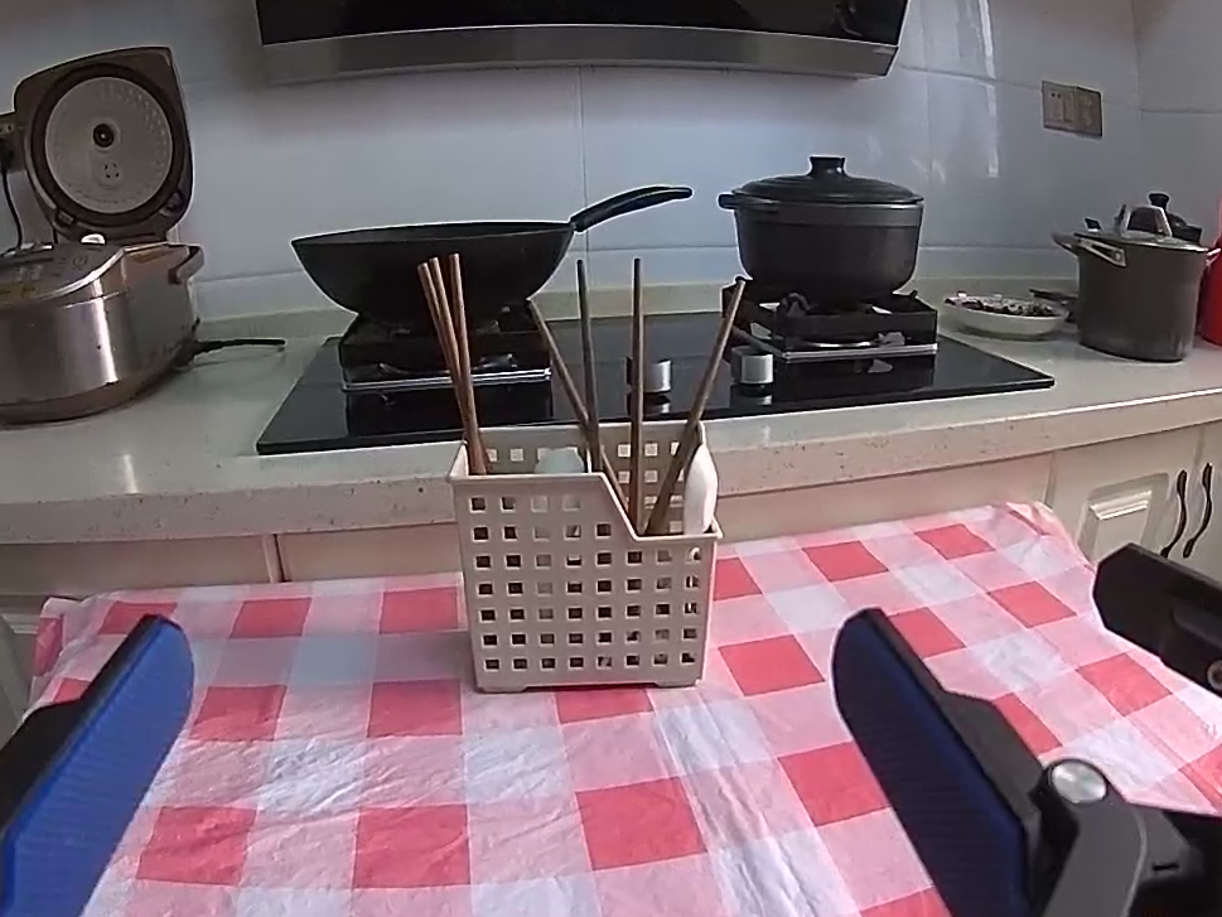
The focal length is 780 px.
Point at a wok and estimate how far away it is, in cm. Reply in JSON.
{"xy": [366, 270], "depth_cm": 73.9}
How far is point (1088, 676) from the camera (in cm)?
38.6
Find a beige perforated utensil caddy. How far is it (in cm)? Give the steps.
Position in the image: (569, 601)
Edges: (460, 561), (715, 554)
Apparent size = sqrt((715 - 460)^2 + (561 - 554)^2) = 255 px
True size ≈ 14.4 cm
Depth = focal length * true size / apparent size = 780 * 14.4 / 255 = 44.0 cm
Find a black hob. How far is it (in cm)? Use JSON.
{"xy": [317, 419], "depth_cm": 69.6}
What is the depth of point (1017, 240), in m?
1.205
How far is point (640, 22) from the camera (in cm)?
94.4
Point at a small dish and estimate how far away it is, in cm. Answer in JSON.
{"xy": [969, 310], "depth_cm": 95.2}
